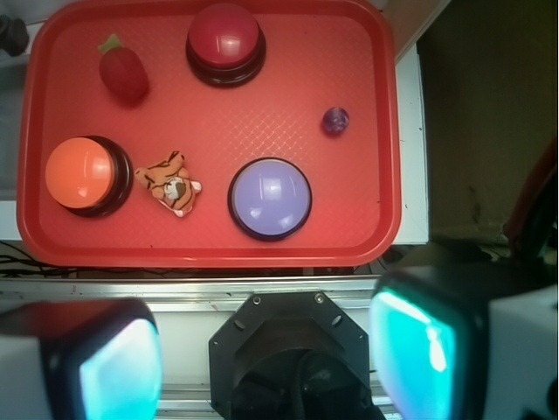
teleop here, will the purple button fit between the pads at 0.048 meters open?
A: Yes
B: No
B
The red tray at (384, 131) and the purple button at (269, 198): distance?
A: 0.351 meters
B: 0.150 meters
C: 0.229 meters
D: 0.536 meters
B
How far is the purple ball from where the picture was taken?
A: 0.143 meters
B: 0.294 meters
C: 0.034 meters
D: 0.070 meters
B
